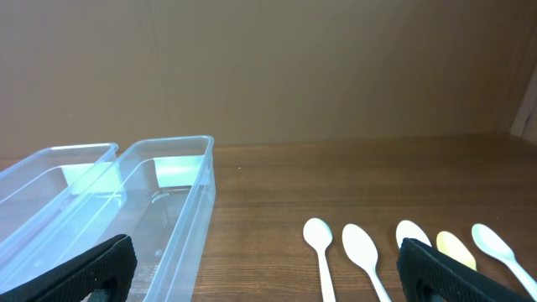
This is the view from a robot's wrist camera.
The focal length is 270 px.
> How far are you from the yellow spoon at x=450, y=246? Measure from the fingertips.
approx. 31.5 cm
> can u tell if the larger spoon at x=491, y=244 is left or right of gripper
right
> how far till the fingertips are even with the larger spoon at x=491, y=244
approx. 16.9 cm
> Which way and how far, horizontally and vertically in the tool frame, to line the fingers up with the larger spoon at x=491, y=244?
right: 26.0 cm; down: 15.8 cm
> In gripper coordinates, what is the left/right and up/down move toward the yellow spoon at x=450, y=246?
right: 21.3 cm; down: 16.0 cm
